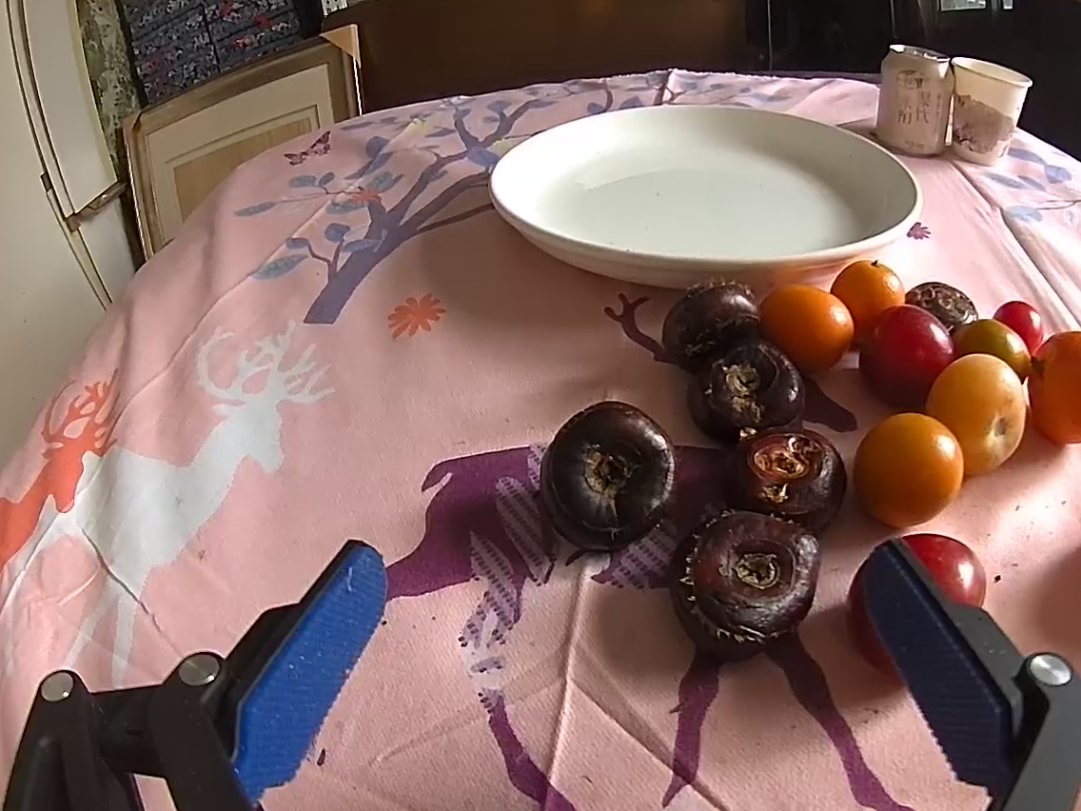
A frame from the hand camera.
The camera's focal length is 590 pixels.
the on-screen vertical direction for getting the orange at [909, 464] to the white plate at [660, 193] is up
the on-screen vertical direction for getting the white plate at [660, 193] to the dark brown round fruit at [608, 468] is down
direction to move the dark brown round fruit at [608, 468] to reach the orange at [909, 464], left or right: right
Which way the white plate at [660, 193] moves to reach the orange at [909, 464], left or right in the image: right.
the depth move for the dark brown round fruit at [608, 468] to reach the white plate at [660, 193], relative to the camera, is farther
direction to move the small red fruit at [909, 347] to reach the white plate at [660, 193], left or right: left
